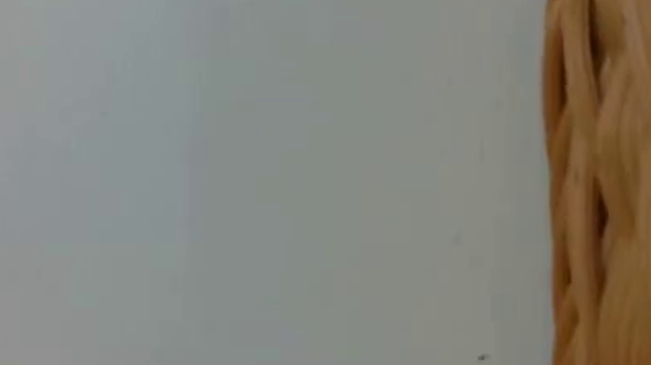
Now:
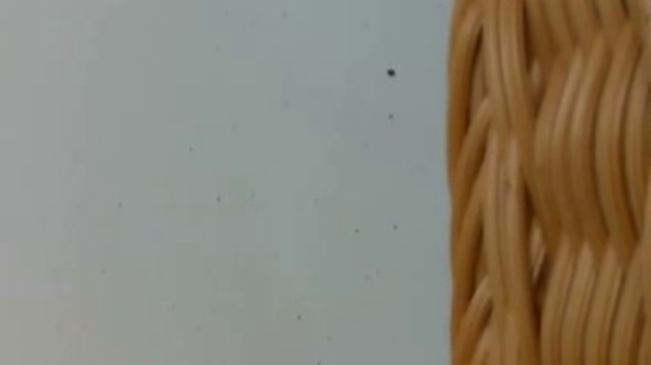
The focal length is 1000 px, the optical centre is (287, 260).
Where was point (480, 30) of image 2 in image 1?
moved
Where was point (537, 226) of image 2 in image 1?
moved
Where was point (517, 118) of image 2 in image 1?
moved
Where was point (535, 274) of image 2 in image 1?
moved
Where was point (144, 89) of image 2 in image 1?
out of view
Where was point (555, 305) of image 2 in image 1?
moved
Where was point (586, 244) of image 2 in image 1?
moved
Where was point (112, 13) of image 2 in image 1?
out of view
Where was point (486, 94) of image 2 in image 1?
moved
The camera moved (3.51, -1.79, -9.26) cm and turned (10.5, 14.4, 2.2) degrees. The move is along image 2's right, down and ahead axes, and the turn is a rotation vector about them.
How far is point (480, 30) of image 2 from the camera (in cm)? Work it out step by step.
Match in image 1: it moved, so can't triangulate
Depth by eye: about 11.3 cm
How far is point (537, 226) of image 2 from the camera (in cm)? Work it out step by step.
Match in image 1: it moved, so can't triangulate
Depth by eye: about 10.8 cm
